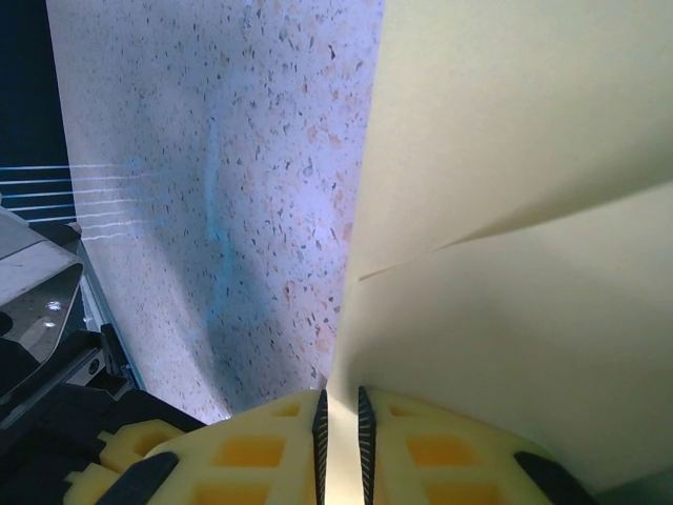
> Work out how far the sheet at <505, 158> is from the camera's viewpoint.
Somewhere near 6.1 cm.
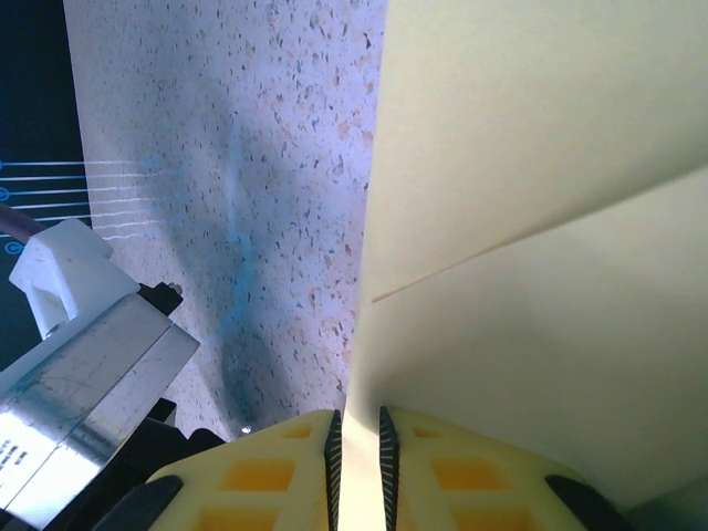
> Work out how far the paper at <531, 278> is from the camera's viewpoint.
Somewhere near 6.3 cm.
